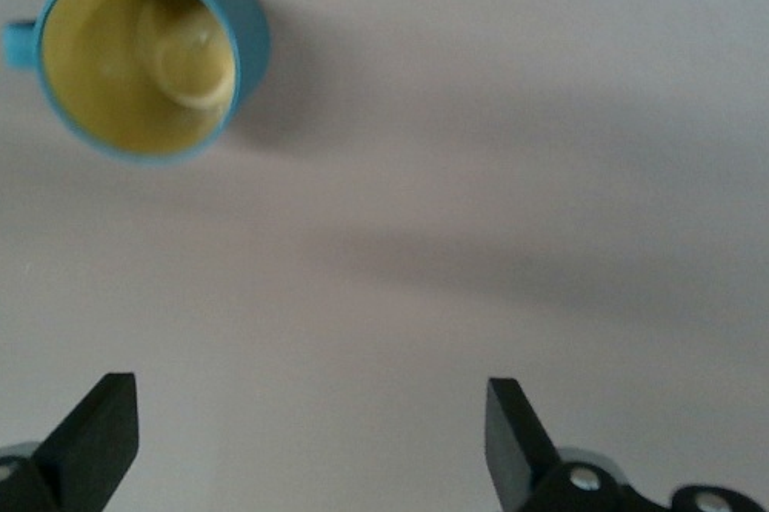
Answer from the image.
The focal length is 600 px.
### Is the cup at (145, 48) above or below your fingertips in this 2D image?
The cup at (145, 48) appears above the fingertips in the 2D image.

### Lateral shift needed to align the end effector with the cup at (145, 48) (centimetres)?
About 10.3 cm left, I think.

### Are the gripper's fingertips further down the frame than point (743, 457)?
No.

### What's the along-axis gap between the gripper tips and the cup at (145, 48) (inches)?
7.0 in.

